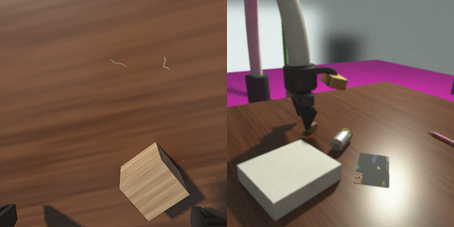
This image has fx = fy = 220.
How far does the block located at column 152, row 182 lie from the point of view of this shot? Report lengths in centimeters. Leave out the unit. 8.5
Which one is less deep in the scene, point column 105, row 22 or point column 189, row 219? point column 105, row 22
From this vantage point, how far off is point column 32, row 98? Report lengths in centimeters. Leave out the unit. 9.8
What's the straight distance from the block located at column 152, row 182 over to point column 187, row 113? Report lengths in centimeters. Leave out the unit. 3.3
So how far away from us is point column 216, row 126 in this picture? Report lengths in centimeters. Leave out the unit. 9.6
